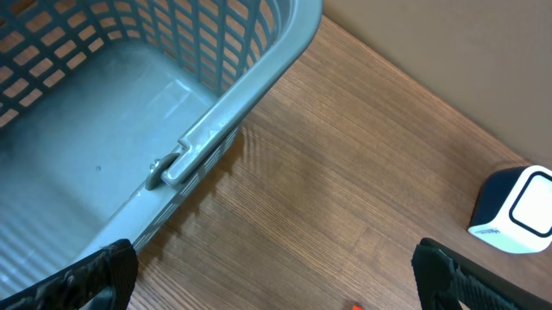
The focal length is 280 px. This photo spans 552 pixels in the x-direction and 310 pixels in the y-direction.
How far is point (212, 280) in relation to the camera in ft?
1.248

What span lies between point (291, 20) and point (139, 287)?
1.224 feet

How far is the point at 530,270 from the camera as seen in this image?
457mm

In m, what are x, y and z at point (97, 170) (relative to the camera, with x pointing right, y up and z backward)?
(-0.236, -0.019, -0.367)

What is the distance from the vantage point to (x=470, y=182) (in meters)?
0.482

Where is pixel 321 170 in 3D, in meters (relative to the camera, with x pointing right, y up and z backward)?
(0.070, -0.024, -0.445)

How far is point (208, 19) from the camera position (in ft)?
1.015

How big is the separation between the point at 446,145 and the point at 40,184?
2.034ft

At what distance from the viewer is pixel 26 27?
0.970 ft

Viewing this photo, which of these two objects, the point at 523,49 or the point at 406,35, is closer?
the point at 523,49

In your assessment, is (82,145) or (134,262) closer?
(134,262)

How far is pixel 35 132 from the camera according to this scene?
36.3cm

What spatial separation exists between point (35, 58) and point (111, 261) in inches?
14.53

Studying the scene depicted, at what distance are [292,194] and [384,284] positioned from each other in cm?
19.1

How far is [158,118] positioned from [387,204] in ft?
1.226

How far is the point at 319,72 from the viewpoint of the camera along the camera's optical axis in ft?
1.611

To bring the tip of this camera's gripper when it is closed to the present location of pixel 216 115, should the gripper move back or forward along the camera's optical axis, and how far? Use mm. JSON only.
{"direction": "forward", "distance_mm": 43}

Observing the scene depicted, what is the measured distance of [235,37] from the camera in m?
0.276

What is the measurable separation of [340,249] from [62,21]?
465 millimetres

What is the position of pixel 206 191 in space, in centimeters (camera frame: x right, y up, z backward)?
(-10.3, -5.2, -41.0)

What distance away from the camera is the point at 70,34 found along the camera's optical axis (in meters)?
0.341

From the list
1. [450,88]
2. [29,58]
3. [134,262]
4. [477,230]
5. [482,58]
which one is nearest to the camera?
[134,262]

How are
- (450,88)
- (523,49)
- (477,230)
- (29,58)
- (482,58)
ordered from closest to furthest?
(29,58) → (523,49) → (482,58) → (477,230) → (450,88)

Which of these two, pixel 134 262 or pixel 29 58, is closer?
pixel 134 262

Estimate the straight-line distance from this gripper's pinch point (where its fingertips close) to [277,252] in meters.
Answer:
0.325

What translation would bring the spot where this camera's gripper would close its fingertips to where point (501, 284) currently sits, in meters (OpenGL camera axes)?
(0.052, 0.004, 0.032)

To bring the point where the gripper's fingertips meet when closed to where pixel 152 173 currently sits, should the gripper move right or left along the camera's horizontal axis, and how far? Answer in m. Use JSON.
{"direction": "left", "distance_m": 0.057}
